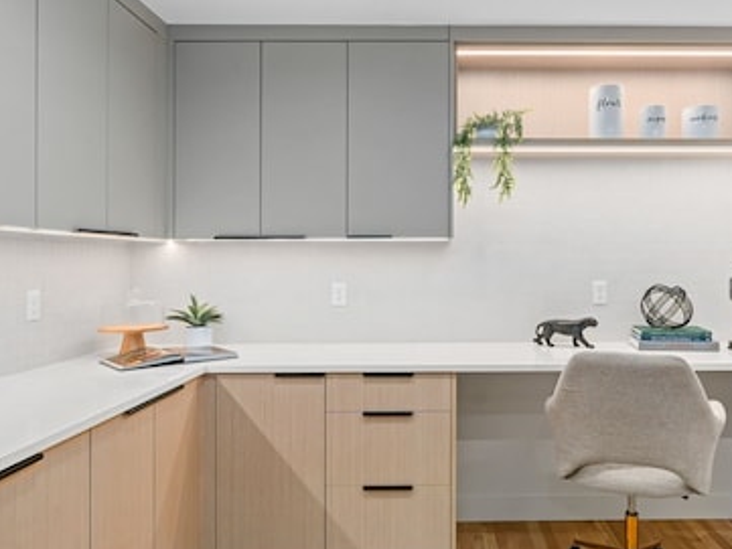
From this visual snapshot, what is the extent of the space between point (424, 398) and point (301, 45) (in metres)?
1.68

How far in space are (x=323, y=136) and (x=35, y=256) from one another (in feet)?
4.07

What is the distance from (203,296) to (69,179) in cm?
104

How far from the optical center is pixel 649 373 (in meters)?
2.01

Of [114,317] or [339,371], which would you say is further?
[114,317]

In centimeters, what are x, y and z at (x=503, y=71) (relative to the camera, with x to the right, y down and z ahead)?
(71, -104, 299)

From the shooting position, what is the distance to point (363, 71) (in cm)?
277

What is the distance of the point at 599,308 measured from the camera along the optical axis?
9.79 feet

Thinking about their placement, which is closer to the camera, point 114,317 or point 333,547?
point 333,547

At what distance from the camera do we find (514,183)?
2947 millimetres

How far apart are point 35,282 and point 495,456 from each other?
7.16 ft

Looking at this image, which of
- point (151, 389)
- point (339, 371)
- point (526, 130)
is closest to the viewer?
point (151, 389)

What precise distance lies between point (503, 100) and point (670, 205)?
1010mm

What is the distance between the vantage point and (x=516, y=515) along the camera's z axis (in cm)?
304

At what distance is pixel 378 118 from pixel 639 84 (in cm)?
138

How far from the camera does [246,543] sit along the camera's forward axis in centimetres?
248

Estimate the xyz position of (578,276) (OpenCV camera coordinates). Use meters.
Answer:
(1.10, 0.01, 3.00)

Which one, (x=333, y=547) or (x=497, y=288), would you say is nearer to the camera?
(x=333, y=547)

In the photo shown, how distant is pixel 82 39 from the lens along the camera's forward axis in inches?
89.7

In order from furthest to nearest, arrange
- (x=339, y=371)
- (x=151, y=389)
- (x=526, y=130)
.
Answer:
(x=526, y=130) > (x=339, y=371) > (x=151, y=389)

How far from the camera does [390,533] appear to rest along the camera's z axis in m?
2.43

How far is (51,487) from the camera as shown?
5.12ft

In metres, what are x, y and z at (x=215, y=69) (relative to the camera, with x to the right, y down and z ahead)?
(-0.68, -0.95, 2.87)
